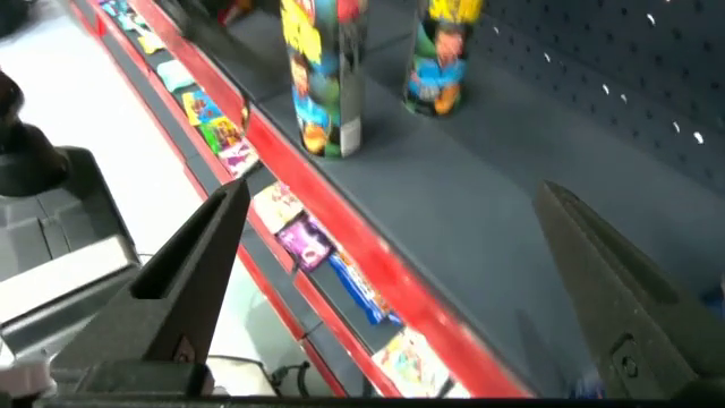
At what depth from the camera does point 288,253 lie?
77.3 cm

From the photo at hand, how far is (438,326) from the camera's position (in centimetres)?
28.5

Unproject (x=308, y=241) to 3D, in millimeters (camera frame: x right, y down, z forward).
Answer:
(-105, 76, 777)

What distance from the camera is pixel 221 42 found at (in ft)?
1.67

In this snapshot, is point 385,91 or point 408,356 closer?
point 385,91

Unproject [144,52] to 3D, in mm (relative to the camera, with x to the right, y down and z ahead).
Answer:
(-652, -464, 1132)

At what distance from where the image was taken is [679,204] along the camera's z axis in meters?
0.35

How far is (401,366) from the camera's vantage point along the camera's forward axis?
638mm

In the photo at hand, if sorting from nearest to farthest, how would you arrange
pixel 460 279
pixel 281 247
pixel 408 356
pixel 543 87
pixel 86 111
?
pixel 460 279, pixel 543 87, pixel 408 356, pixel 281 247, pixel 86 111

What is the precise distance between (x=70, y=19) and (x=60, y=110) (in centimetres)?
74.9

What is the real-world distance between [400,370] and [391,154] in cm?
41.8

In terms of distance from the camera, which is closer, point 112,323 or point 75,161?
point 112,323

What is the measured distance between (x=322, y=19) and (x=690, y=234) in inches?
14.36

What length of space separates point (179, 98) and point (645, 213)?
1048mm

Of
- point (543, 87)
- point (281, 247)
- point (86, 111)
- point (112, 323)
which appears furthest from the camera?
point (86, 111)

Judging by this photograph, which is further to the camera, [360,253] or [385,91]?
[385,91]

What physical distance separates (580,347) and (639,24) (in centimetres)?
30.2

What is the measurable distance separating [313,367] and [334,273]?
0.49m

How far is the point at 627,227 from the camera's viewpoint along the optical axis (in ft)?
1.11

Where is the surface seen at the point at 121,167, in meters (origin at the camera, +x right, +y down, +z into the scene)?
(-0.972, -0.157, 1.529)

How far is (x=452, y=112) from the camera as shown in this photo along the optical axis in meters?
0.43

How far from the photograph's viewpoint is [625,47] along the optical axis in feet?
1.21

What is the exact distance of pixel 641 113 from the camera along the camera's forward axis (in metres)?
0.39
